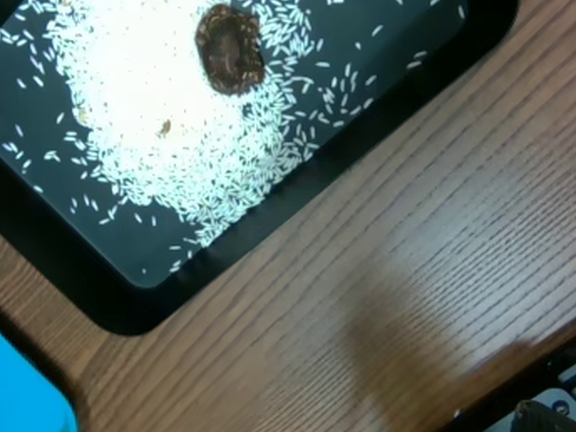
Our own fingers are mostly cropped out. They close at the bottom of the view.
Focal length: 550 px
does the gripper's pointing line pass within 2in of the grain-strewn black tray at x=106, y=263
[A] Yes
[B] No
B
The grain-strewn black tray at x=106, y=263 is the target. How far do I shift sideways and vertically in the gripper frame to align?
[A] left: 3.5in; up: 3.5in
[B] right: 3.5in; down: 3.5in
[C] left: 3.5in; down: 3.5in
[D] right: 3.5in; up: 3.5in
C
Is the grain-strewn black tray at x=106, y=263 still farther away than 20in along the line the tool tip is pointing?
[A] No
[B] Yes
A
